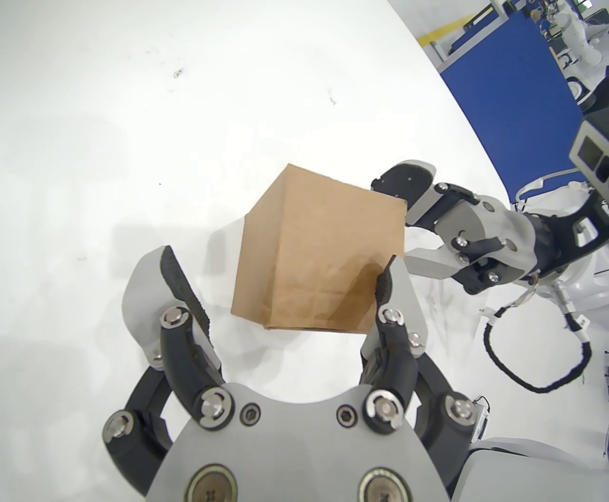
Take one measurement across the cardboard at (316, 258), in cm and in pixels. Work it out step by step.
Actual size ≈ 8.1 cm
Edge pixels: (294, 328), (341, 182)
Apparent size = √((341 - 294)² + (328 - 182)²) = 153 px
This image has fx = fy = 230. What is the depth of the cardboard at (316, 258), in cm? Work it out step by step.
Distance = focal length × actual size / apparent size = 230 × 8.1 / 153 = 12.2 cm
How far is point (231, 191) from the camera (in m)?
0.184
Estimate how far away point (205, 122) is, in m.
0.182
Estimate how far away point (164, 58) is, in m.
0.175
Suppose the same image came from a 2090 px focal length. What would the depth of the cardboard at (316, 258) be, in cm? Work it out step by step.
Distance = focal length × actual size / apparent size = 2090 × 8.1 / 153 = 110.6 cm
